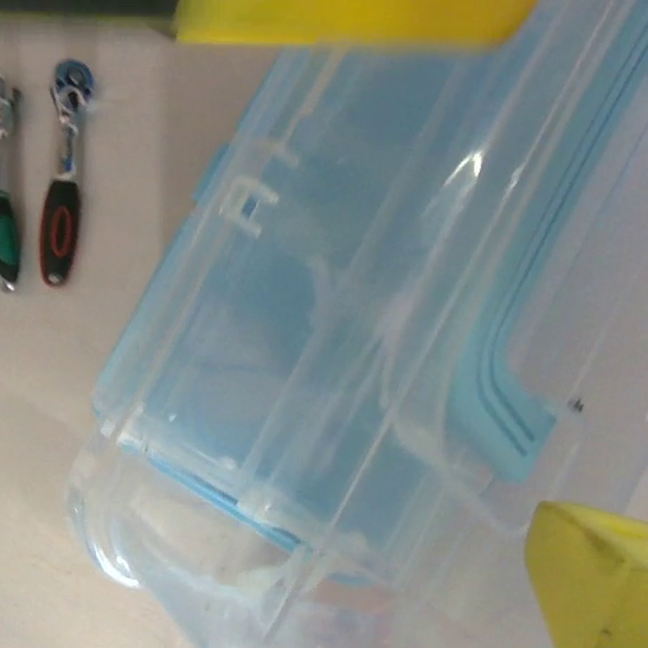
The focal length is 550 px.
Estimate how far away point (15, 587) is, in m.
0.32
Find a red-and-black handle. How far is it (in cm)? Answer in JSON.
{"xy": [60, 223], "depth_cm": 33.8}
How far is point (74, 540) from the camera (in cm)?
32.1
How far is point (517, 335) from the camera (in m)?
0.29
